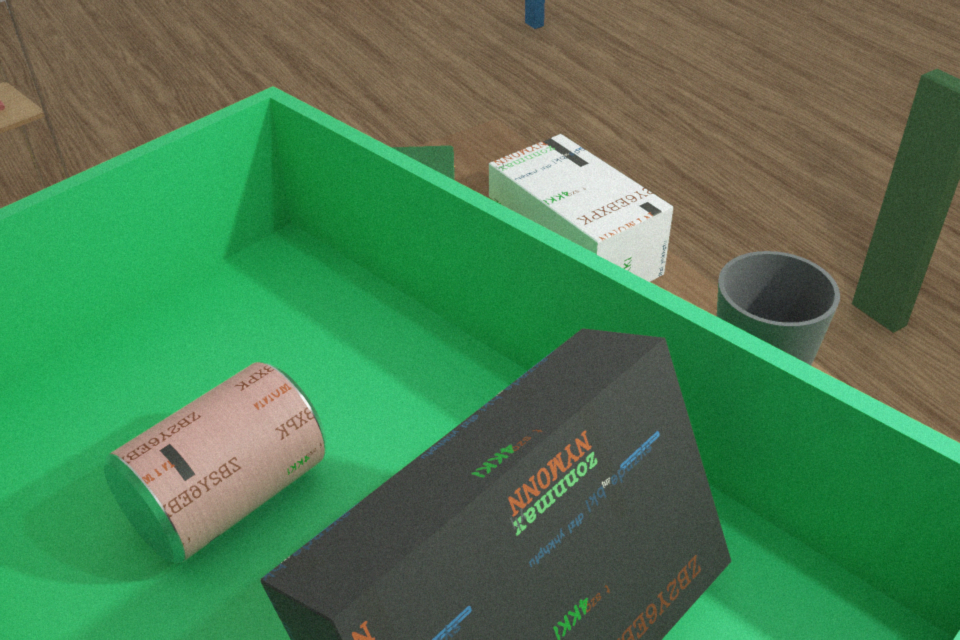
Can you tell if the box seen at 528,517 is closer to the camera than the surface at 587,142?
=> Yes
Which is more close to camera, the surface at 331,298 or the can seen at 216,460?
=> The can seen at 216,460 is closest.
Give me the range from the camera to the surface at 19,74. Report lengths in millimeters. No need to be exact.
=> About 2918 millimetres.
